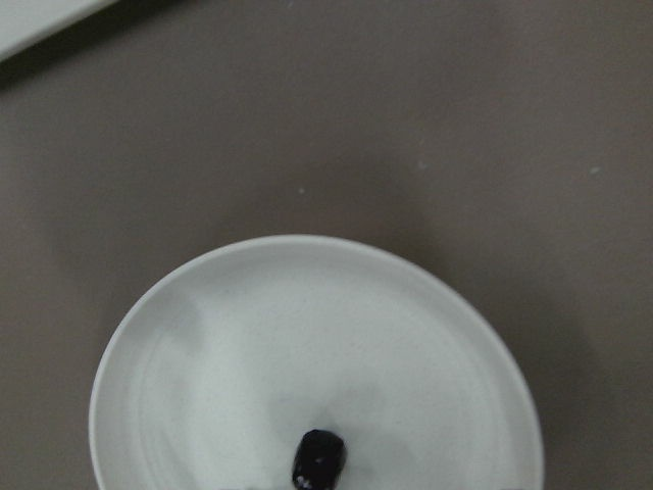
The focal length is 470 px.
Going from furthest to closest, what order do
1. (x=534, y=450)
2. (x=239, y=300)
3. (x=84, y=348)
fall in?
(x=84, y=348), (x=239, y=300), (x=534, y=450)

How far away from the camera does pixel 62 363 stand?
245 mm

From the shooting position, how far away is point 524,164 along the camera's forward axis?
19.0 centimetres

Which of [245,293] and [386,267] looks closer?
[386,267]

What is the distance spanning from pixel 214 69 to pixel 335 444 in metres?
0.17

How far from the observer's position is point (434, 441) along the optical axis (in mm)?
214

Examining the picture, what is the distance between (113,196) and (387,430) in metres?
0.17

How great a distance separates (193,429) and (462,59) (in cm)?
20.9

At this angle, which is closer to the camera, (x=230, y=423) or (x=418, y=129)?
(x=418, y=129)

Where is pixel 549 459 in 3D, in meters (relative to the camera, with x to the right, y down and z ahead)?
(0.100, 0.098, 0.212)

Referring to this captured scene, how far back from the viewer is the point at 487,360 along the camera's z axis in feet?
0.63

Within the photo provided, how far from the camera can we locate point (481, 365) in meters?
0.20

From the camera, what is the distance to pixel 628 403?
20.2 centimetres

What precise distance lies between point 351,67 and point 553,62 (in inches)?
3.07

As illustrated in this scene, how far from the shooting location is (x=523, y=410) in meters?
0.18

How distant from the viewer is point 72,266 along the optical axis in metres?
0.23

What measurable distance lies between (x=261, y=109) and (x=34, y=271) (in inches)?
5.62

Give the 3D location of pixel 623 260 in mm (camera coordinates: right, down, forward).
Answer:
(120, 7, 191)

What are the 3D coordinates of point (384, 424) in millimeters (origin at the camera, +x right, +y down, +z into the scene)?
(26, 83, 217)

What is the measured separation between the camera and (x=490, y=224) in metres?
0.20

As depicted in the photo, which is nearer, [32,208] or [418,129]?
[418,129]

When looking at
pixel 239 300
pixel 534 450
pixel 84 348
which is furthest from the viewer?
pixel 84 348

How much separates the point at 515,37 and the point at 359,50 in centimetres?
6.0
